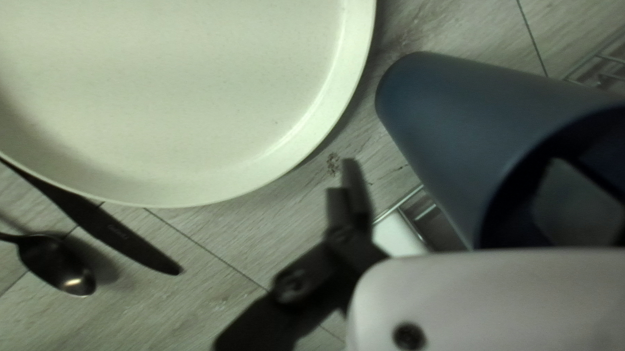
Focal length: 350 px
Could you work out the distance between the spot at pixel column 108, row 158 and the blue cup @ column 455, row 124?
22.5cm
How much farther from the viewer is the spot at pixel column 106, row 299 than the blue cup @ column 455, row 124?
15.6cm
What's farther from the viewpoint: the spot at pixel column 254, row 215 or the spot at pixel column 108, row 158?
the spot at pixel column 254, row 215
